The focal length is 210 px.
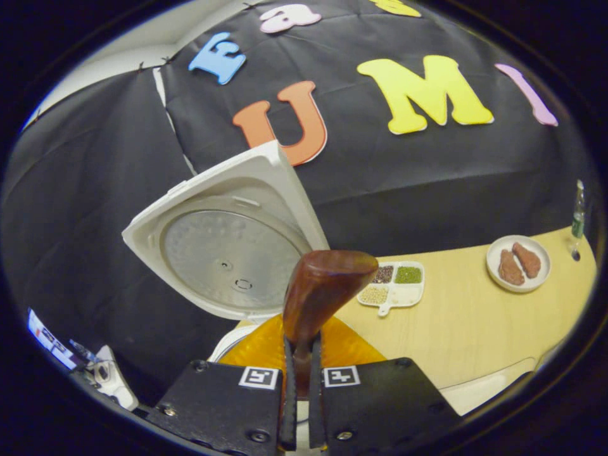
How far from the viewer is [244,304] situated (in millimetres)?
251

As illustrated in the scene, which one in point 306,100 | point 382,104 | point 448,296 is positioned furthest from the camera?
point 306,100

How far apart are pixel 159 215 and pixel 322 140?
0.505 m

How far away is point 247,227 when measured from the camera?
0.536 feet

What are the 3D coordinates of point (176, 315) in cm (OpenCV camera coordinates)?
(-64.5, 49.9, 78.5)

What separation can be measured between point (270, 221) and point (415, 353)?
0.357m

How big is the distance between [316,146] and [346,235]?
323 mm

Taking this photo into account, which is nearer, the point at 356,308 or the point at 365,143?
the point at 356,308

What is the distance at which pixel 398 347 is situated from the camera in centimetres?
28.3

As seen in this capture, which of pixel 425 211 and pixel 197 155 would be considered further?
pixel 197 155

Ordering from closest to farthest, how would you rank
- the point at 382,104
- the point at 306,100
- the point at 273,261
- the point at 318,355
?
the point at 318,355
the point at 273,261
the point at 382,104
the point at 306,100

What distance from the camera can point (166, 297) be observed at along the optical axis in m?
0.747

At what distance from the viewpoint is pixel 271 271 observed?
0.202 meters

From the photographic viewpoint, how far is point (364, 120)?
18.66 inches

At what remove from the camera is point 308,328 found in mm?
90

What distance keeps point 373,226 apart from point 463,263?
0.298 m

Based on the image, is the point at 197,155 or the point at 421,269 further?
the point at 197,155

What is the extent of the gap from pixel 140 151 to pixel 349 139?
2.451 ft

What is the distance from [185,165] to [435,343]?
0.863 m

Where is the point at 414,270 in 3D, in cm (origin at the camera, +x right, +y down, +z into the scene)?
(27.8, 12.0, 44.5)

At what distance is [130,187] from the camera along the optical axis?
0.561 metres

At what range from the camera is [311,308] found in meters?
0.080

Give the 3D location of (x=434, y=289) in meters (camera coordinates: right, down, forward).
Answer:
(0.299, 0.156, 0.374)
